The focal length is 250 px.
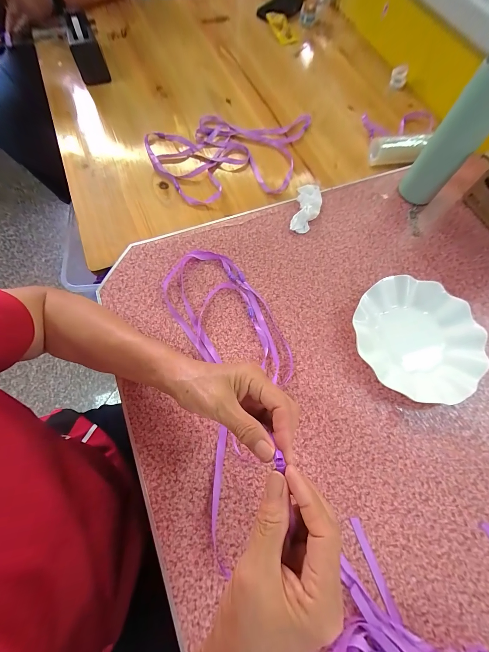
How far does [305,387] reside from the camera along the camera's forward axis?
346mm

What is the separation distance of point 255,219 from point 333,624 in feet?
1.55

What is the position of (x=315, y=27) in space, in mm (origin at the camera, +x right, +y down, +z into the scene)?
(181, -757, 668)

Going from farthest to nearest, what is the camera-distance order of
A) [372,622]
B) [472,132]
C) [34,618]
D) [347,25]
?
1. [347,25]
2. [472,132]
3. [372,622]
4. [34,618]

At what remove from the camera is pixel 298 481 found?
0.18m

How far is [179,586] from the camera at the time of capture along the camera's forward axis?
25.9cm

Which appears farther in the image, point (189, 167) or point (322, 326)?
point (189, 167)

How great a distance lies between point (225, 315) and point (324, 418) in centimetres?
20.0

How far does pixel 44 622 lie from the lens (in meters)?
0.19

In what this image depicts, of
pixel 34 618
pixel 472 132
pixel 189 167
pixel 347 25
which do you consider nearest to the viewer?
pixel 34 618

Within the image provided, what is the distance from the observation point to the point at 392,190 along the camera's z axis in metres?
0.48

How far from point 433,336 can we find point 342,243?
0.20 meters

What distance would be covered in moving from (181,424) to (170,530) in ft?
0.37

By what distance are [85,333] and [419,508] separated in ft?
1.47

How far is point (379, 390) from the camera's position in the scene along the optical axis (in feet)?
1.14

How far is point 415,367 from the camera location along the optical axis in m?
0.35

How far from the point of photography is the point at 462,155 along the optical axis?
0.39m

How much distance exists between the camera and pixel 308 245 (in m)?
0.43

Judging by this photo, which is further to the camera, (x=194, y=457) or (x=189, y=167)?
(x=189, y=167)

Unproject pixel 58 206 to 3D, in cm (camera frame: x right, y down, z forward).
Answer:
(-96.5, -61.6, 133.8)

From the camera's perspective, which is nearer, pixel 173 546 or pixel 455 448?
pixel 173 546

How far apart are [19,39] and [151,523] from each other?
1158 millimetres

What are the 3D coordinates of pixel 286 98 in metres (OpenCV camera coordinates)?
(0.137, -0.734, 0.841)
